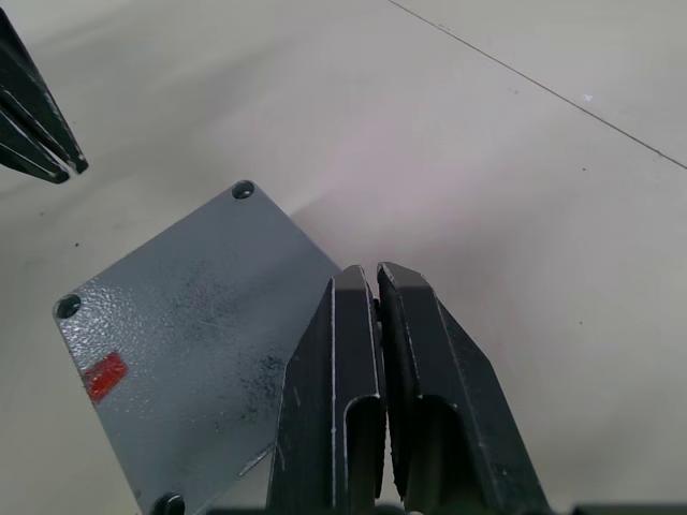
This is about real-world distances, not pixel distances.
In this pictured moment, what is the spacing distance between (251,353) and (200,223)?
52 mm

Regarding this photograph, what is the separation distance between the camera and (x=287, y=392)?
0.06 meters

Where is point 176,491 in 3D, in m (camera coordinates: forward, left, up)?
(0.092, 0.037, -0.053)

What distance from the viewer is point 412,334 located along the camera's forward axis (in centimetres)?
6.8

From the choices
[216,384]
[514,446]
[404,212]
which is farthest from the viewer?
[404,212]

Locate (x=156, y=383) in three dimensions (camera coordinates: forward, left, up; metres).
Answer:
(0.106, 0.047, -0.033)

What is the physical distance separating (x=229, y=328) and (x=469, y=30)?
0.25 metres

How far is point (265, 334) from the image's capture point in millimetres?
109

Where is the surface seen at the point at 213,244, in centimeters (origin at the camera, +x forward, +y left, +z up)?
(12.9, 4.0, 0.3)

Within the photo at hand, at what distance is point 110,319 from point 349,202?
116mm

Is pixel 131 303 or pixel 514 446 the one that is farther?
pixel 131 303

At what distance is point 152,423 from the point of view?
0.10 metres

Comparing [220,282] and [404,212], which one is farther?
[404,212]

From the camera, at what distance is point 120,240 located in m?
0.21

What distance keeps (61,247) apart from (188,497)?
17.5cm

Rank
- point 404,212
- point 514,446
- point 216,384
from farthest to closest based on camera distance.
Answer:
point 404,212 → point 216,384 → point 514,446

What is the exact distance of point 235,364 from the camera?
106 mm

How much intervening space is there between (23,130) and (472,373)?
0.16 metres

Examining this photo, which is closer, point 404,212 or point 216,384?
point 216,384

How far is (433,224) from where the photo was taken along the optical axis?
18.7 centimetres

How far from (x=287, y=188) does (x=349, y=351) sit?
0.16 meters

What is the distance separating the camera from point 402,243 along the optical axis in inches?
7.26

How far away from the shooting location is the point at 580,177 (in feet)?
0.63
